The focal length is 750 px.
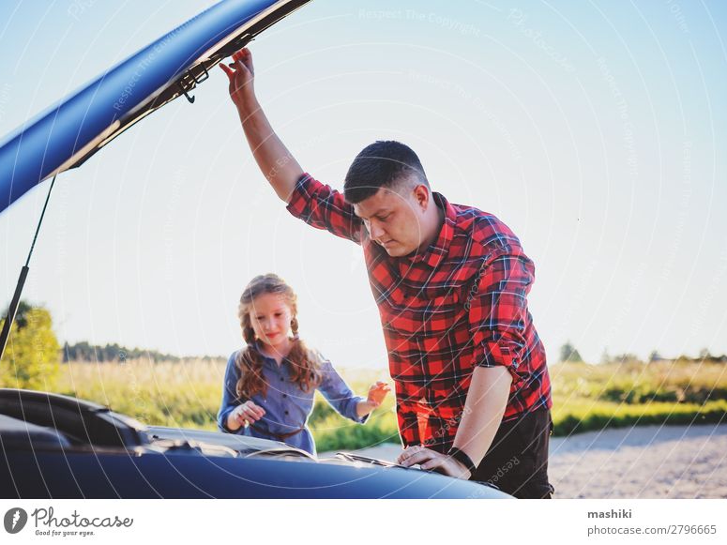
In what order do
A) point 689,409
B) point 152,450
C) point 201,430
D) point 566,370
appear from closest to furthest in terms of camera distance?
point 152,450 < point 201,430 < point 566,370 < point 689,409

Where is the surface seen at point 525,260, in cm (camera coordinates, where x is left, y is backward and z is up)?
(-37, -171, 3)

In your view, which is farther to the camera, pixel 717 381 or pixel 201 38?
pixel 717 381

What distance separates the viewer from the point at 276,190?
1852 millimetres

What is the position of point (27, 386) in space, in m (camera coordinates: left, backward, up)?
(0.85, -1.90, -0.29)

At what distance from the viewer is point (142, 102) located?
1.42 meters

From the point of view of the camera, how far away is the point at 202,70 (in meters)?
1.53

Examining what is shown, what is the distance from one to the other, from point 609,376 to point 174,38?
1.52 metres

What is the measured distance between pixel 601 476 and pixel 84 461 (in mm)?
3013

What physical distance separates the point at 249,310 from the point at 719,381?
1397 millimetres

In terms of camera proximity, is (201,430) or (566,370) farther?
(566,370)

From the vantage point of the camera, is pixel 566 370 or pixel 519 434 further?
pixel 566 370

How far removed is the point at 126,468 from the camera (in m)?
1.12

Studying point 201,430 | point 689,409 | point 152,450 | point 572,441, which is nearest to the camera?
point 152,450

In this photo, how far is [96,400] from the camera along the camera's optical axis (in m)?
1.80

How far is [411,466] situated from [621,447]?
99.9 inches

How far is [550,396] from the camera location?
1791mm

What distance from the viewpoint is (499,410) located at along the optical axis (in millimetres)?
1589

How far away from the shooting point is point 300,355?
181 centimetres

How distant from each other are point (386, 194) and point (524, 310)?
0.40 m

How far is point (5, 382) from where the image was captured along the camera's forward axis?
1760mm

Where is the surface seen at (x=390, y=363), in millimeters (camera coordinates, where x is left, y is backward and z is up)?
(-66, -1812, -220)

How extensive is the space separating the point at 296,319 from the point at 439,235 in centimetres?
42
